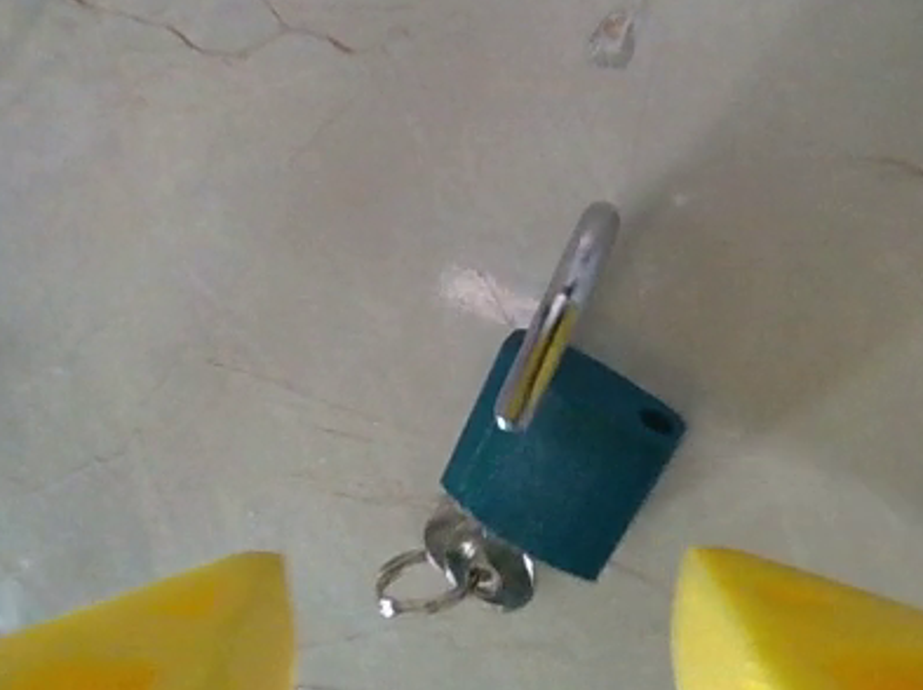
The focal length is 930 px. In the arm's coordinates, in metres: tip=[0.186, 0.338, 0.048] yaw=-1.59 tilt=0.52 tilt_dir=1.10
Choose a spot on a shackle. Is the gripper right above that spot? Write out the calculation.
Shackle: pixel (560, 308)
Spot straight below the gripper: (572, 491)
Offset right in the image: about -0.001 m
Offset up in the image: about 0.024 m
Image right, in the arm's axes = (cos(yaw), sin(yaw)) = (cos(-1.59), sin(-1.59)) = (-0.019, -1.000)
Image up, in the arm's axes = (-sin(yaw), cos(yaw)) = (1.000, -0.019)
Move = offset right * image right + offset up * image up = -0.001 * (-0.019, -1.000) + 0.024 * (1.000, -0.019) = (0.024, 0.001) m
Target = tip + move = (0.186, 0.338) + (0.024, 0.001) = (0.210, 0.339) m
Length of the move = sqrt(0.024^2 + 0.001^2) = 0.024 m
Lined up (within 0.02 m)? 0.024 >= 0.02, so no
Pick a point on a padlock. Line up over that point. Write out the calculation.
Padlock: pixel (564, 456)
Spot straight below the gripper: (572, 491)
Offset right in the image: about -0.001 m
Offset up in the image: about 0.004 m
Image right, in the arm's axes = (cos(yaw), sin(yaw)) = (cos(-1.59), sin(-1.59)) = (-0.019, -1.000)
Image up, in the arm's axes = (-sin(yaw), cos(yaw)) = (1.000, -0.019)
Move = offset right * image right + offset up * image up = -0.001 * (-0.019, -1.000) + 0.004 * (1.000, -0.019) = (0.004, 0.001) m
Target = tip + move = (0.186, 0.338) + (0.004, 0.001) = (0.190, 0.339) m
Length of the move = sqrt(0.004^2 + 0.001^2) = 0.004 m
Already lined up (within 0.02 m)? 0.004 < 0.02, so yes
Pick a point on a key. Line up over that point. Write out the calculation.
Key: pixel (482, 571)
Spot straight below the gripper: (572, 491)
Offset right in the image: about -0.018 m
Offset up in the image: about -0.021 m
Image right, in the arm's axes = (cos(yaw), sin(yaw)) = (cos(-1.59), sin(-1.59)) = (-0.019, -1.000)
Image up, in the arm's axes = (-sin(yaw), cos(yaw)) = (1.000, -0.019)
Move = offset right * image right + offset up * image up = -0.018 * (-0.019, -1.000) + (-0.021) * (1.000, -0.019) = (-0.021, 0.018) m
Target = tip + move = (0.186, 0.338) + (-0.021, 0.018) = (0.165, 0.356) m
Length of the move = sqrt((-0.021)^2 + 0.018^2) = 0.028 m
Already lined up (within 0.02 m)? 0.028 >= 0.02, so no
